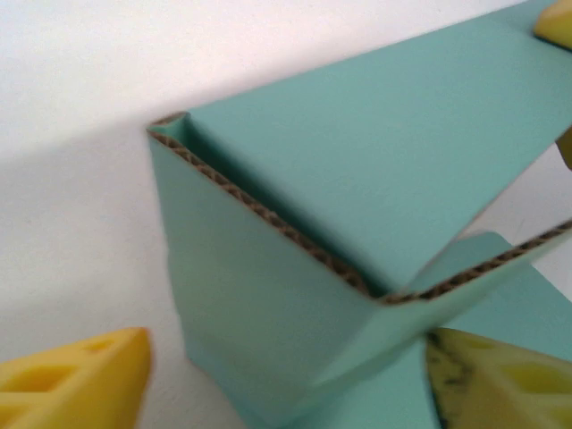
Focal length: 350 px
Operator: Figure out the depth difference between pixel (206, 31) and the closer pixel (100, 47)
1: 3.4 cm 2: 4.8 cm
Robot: 1
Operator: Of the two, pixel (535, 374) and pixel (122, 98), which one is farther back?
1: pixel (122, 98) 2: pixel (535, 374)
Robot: 1
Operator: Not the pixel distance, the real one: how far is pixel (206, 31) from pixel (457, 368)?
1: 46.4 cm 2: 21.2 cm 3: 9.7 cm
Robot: 2
